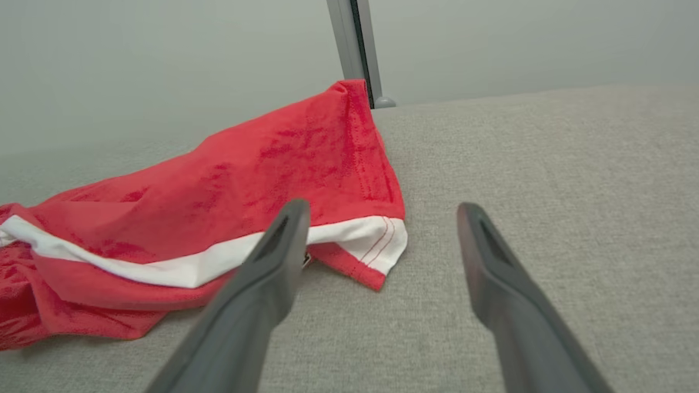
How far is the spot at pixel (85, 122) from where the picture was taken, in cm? 84.3 cm
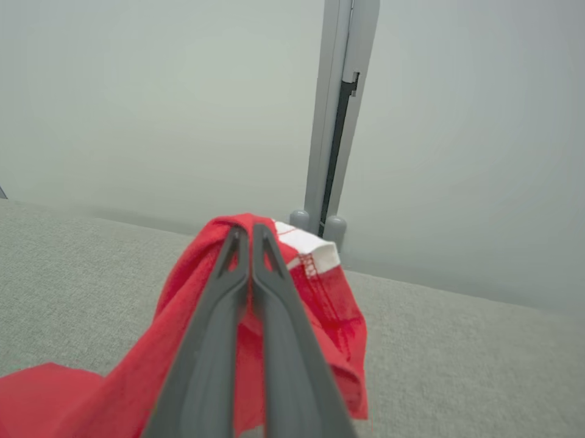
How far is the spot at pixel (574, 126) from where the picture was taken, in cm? 42.0 cm
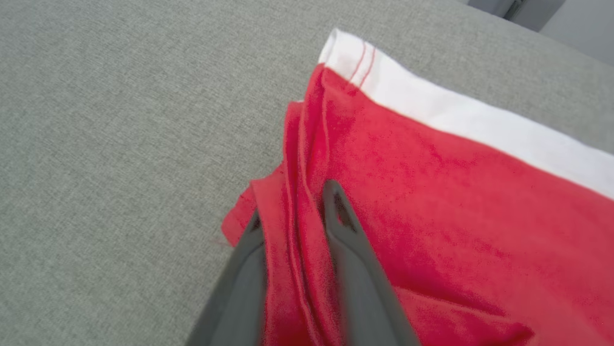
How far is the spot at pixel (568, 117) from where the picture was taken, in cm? 16.7 cm
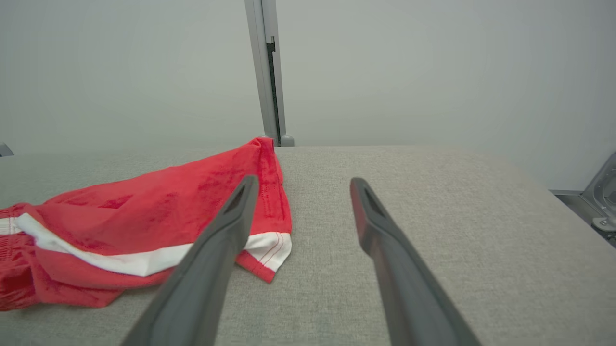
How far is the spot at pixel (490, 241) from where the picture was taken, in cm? 22.9 cm
